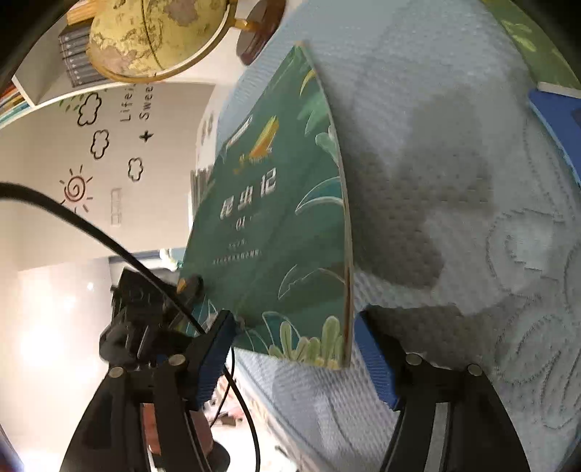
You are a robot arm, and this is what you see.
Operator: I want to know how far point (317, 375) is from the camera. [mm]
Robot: about 152 millimetres
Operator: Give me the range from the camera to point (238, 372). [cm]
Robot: about 36.1 centimetres
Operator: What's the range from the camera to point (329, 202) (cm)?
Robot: about 10.0 centimetres
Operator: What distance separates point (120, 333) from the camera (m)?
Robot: about 0.150 metres
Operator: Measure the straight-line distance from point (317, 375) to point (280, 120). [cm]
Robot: about 19.1 centimetres
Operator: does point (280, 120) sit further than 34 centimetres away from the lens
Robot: no
